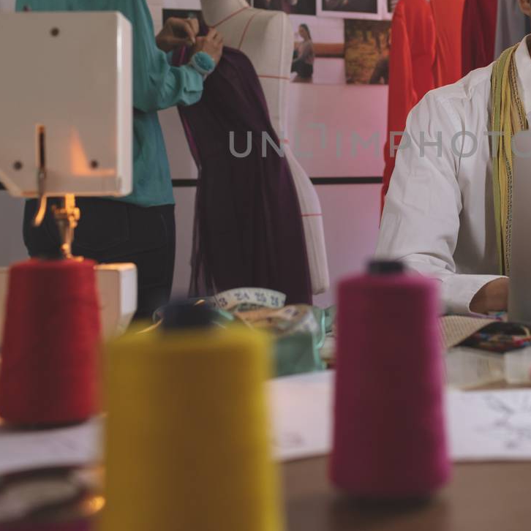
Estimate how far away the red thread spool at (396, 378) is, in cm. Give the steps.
Edges: (389, 258), (389, 500)
True size ~ 14.8 cm
Apparent size = 500 - 258 = 242 px
Focal length ~ 970 px
Distance = focal length * true size / apparent size = 970 * 14.8 / 242 = 59.3 cm
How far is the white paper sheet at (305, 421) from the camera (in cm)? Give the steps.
Edges: (303, 374), (302, 458)
True size ~ 7.2 cm
Apparent size = sqrt((303 - 302)**2 + (458 - 374)**2) = 84 px
Distance = focal length * true size / apparent size = 970 * 7.2 / 84 = 83.1 cm
